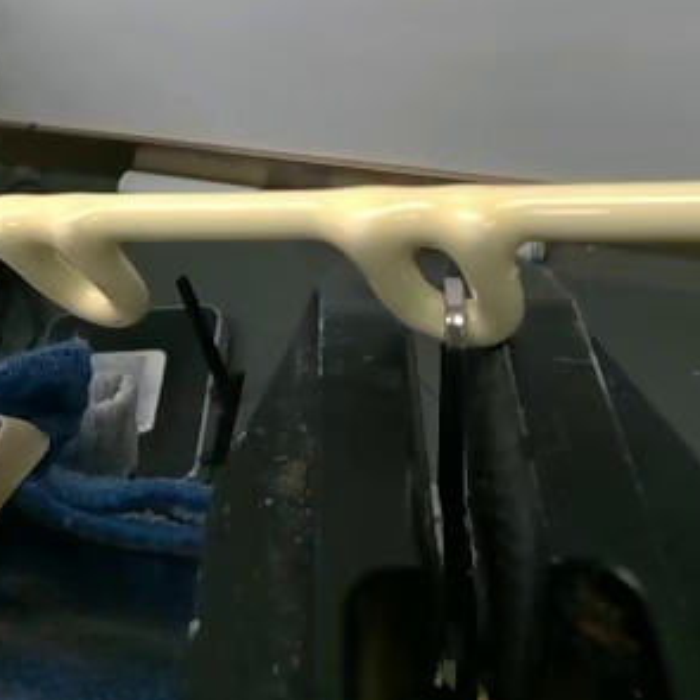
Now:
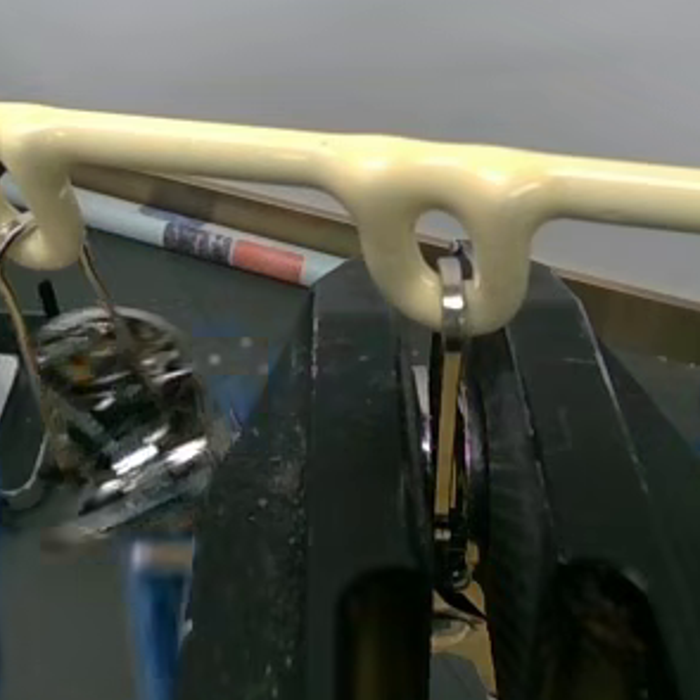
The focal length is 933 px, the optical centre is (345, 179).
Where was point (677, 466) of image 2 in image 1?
on the gripper
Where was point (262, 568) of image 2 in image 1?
on the gripper
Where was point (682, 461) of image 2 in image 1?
on the gripper
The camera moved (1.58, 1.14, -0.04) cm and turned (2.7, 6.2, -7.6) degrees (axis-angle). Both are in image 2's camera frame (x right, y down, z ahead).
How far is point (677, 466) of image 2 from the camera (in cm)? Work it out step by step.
Same point in image 1: it moves with the camera, so can't triangulate
Depth by eye ~ 6.6 cm
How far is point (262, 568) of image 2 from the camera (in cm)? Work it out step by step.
Same point in image 1: it moves with the camera, so can't triangulate
Depth by eye ~ 6.0 cm
